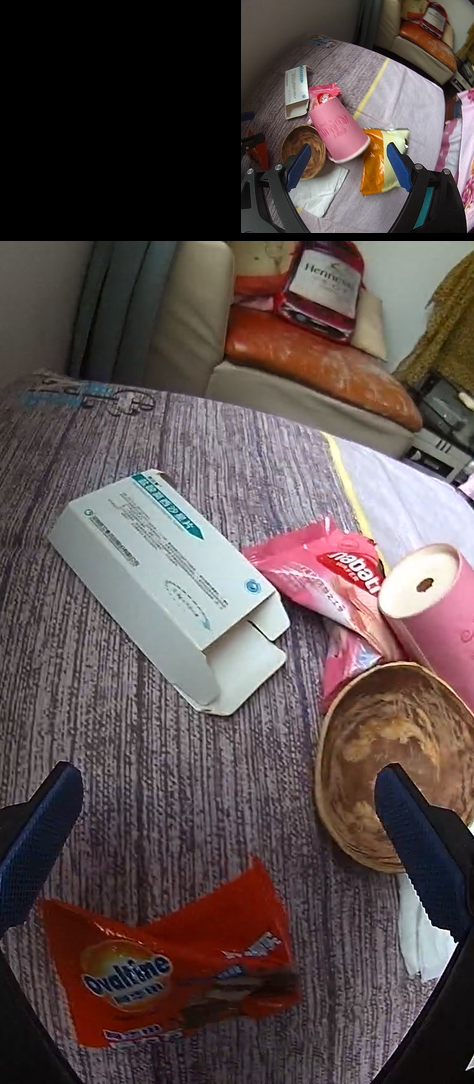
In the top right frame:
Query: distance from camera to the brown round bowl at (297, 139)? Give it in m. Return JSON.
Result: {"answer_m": 0.201}
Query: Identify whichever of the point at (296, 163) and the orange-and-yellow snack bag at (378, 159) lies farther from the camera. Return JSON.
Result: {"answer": "orange-and-yellow snack bag at (378, 159)"}
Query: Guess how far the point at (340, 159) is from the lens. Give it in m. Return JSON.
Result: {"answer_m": 0.143}
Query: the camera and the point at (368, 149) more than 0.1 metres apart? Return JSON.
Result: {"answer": true}
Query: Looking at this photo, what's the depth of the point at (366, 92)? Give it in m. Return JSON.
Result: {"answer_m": 0.264}
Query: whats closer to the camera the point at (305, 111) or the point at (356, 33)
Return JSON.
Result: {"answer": "point at (305, 111)"}
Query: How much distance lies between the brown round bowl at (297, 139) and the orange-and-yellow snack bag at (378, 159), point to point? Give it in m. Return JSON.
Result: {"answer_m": 0.166}
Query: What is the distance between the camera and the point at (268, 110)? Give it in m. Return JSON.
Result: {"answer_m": 0.218}
